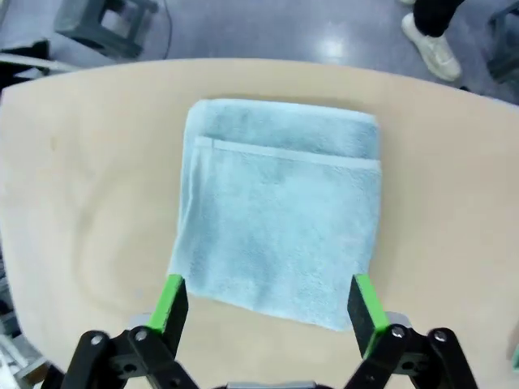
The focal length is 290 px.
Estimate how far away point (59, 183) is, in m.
0.36
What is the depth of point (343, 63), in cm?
100.8
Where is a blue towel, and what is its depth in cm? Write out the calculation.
Pixel: (280, 196)
Edge pixels: (265, 313), (290, 103)
Size in pixels = √((290 − 265)² + (313 − 103)²) = 211 px
True size ≈ 18.9 cm
Distance from the camera = focal length × true size ÷ size in pixels = 290 × 18.9 ÷ 211 = 26.0 cm
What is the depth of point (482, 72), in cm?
84.2
